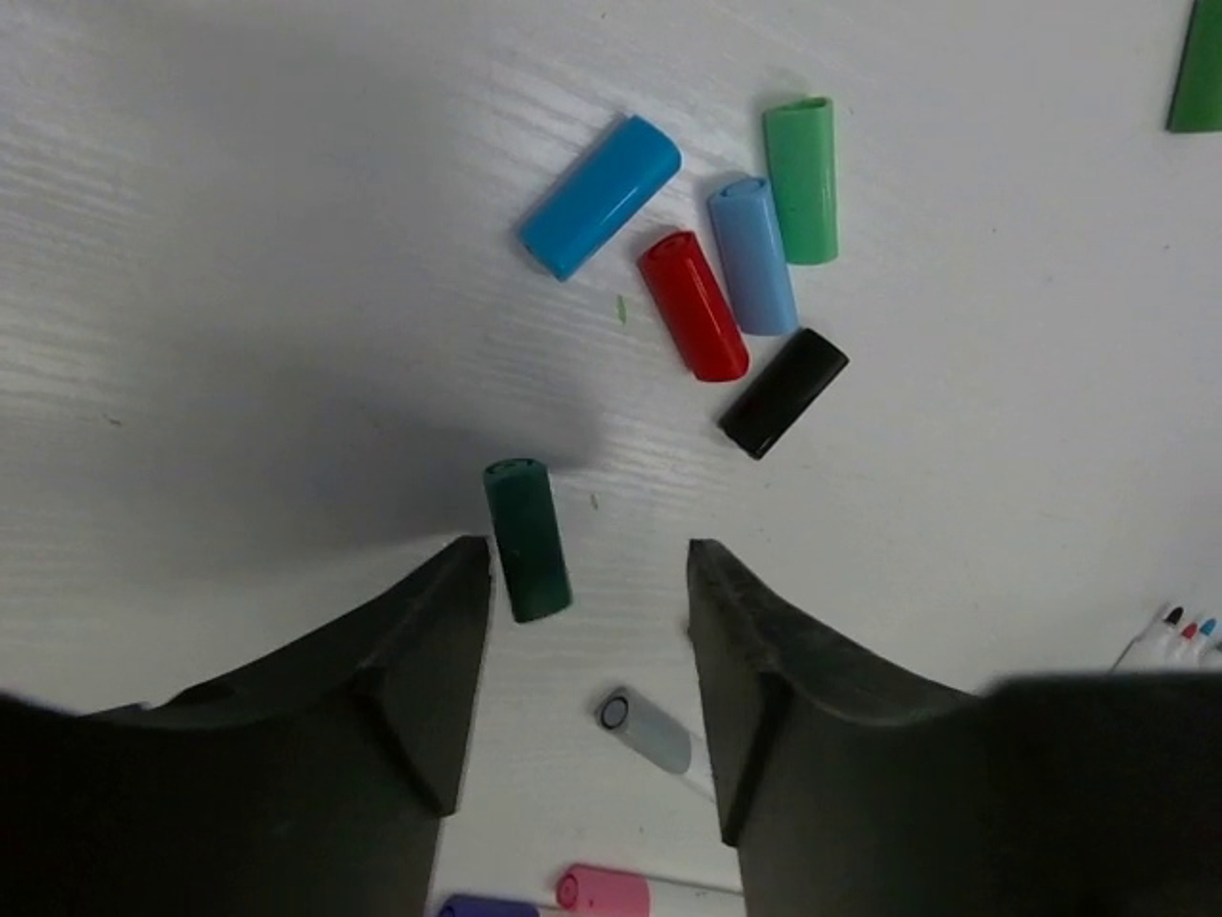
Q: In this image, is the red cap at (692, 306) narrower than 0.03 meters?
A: yes
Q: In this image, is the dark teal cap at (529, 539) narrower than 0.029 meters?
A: yes
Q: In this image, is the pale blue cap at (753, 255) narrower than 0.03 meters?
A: yes
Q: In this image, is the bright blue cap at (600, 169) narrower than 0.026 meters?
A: yes
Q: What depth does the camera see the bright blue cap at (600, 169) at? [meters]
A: 0.129 meters
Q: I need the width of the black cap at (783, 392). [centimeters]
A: 1.3 centimeters
